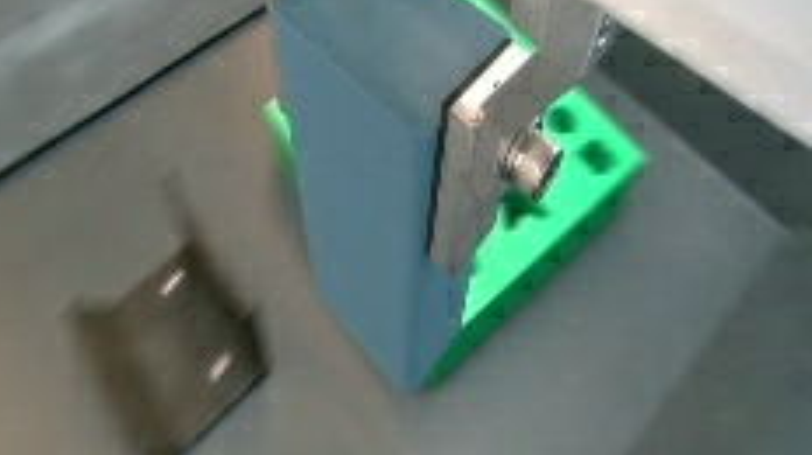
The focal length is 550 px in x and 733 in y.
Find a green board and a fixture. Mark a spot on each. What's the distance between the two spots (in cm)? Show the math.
Green board: pixel (561, 197), depth ~ 43.5 cm
Fixture: pixel (176, 344), depth ~ 43.6 cm
Gap across the image ~ 32.0 cm
Depth gap = 43.6 - 43.5 = 0.1 cm
Distance = sqrt(gap across the image**2 + depth gap**2) = sqrt(32.0**2 + 0.1**2) = 32.0 cm
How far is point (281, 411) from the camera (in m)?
0.418
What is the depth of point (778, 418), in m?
0.347
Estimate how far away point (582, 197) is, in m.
0.435
